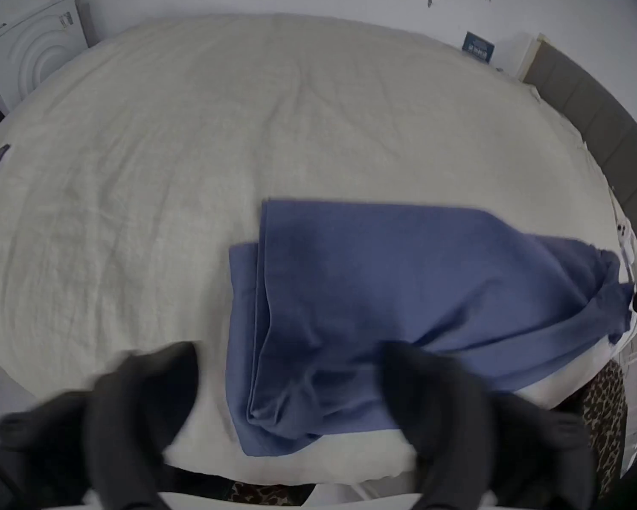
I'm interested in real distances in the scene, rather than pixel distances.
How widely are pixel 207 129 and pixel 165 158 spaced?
5.4 centimetres

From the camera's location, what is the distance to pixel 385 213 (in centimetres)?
19.5

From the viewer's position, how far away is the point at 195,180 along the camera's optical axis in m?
0.183

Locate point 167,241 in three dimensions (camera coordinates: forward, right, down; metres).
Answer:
(0.157, -0.112, -0.008)

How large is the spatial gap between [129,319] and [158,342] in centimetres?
2.9

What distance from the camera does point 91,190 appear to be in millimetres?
160

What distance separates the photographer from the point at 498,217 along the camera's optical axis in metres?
0.229

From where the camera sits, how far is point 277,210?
177 millimetres

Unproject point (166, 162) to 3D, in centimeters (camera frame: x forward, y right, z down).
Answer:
(18.6, -14.3, -8.6)

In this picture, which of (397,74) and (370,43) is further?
(370,43)

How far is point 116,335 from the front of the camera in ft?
0.399

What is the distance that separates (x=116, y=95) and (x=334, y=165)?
1.199 ft

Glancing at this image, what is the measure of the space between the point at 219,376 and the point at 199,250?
3.46 inches

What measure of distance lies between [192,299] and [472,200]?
284 mm

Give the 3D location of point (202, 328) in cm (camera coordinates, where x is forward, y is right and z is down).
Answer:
(13.8, -7.2, 4.8)

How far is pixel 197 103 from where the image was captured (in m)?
0.228

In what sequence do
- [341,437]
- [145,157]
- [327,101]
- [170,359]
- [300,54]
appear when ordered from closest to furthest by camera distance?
[170,359], [341,437], [145,157], [327,101], [300,54]

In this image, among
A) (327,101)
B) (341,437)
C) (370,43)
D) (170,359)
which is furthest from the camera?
(370,43)

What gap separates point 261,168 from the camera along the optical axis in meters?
0.197

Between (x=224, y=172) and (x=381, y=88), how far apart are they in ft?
0.917

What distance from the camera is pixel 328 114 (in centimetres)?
24.8

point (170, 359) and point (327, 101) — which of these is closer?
point (170, 359)

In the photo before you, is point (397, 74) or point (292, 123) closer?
point (292, 123)
